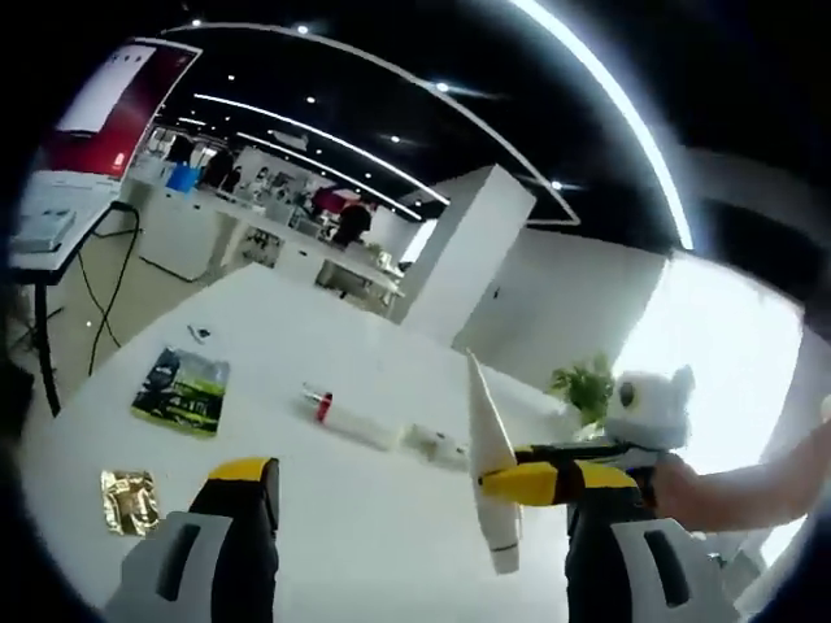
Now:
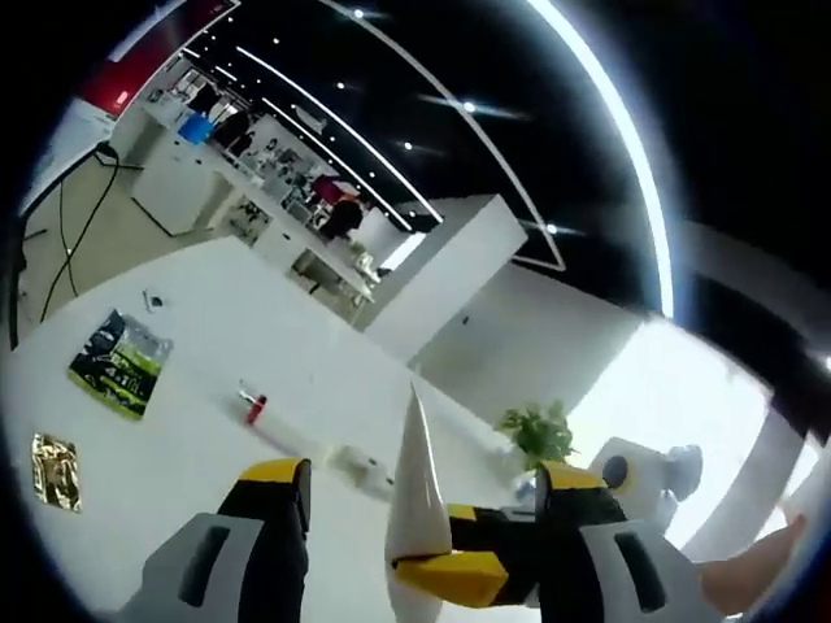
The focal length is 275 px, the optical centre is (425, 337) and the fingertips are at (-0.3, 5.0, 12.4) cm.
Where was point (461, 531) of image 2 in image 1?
[522, 457]
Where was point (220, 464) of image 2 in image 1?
[299, 463]
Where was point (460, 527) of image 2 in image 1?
[521, 455]
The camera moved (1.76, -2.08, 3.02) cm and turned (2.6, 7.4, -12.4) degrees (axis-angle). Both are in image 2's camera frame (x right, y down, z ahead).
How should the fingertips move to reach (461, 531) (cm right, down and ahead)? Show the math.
Match in image 1: (522, 457)
Lens distortion: too large to triangulate
Depth by eye ≈ 13.7 cm
Right of the camera ≈ 2.2 cm
Down from the camera ≈ 11.9 cm
From the fingertips = (right, down, depth) − fingertips = (2.2, 11.9, 13.7) − (-0.3, 5.0, 12.4) = (2.5, 6.9, 1.3) cm
Between the fingers? no
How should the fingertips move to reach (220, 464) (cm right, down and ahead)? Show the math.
Match in image 1: (299, 463)
Lens distortion: too large to triangulate
Depth by eye ≈ 22.1 cm
Right of the camera ≈ -23.3 cm
Down from the camera ≈ 14.3 cm
From the fingertips = (right, down, depth) − fingertips = (-23.3, 14.3, 22.1) − (-0.3, 5.0, 12.4) = (-23.0, 9.3, 9.7) cm
Between the fingers? no
